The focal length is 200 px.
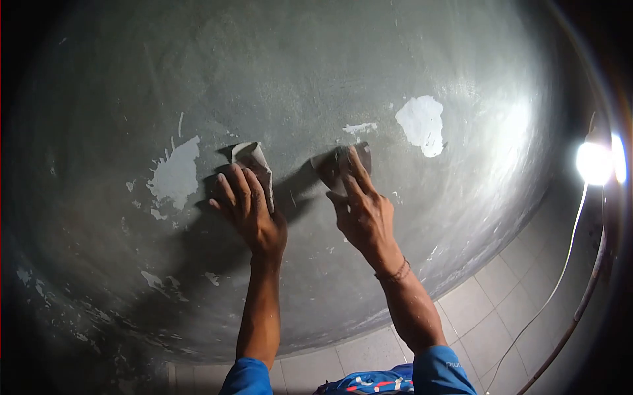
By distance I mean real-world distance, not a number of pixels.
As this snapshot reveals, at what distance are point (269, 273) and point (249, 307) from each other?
0.083 m

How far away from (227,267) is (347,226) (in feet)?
0.950

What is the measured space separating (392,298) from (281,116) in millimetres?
309

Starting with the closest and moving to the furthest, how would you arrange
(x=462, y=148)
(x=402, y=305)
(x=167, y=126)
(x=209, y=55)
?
(x=209, y=55) < (x=167, y=126) < (x=402, y=305) < (x=462, y=148)

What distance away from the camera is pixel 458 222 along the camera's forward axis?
0.557m

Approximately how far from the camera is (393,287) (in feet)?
0.843

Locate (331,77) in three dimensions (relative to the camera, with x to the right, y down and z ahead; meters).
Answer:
(0.030, -0.168, 0.233)

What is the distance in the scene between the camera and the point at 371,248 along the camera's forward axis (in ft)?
0.860

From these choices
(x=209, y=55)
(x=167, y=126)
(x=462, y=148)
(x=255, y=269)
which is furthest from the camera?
(x=462, y=148)

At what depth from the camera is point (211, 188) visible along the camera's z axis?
28.3 cm

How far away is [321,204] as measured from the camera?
0.356m

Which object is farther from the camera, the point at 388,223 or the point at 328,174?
the point at 328,174

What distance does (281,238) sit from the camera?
1.003ft

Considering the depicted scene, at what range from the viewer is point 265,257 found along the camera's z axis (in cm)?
30.1

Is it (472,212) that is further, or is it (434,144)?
(472,212)

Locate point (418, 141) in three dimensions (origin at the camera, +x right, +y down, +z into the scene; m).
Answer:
(0.202, -0.114, 0.324)

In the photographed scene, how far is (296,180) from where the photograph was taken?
1.032 feet

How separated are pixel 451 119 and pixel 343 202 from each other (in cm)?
29.2

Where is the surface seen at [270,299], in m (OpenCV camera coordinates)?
(-0.064, 0.159, 0.306)

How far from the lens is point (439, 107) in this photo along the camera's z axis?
28.9 cm

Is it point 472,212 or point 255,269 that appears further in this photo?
point 472,212

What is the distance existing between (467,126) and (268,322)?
1.852 ft

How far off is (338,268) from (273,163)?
328mm
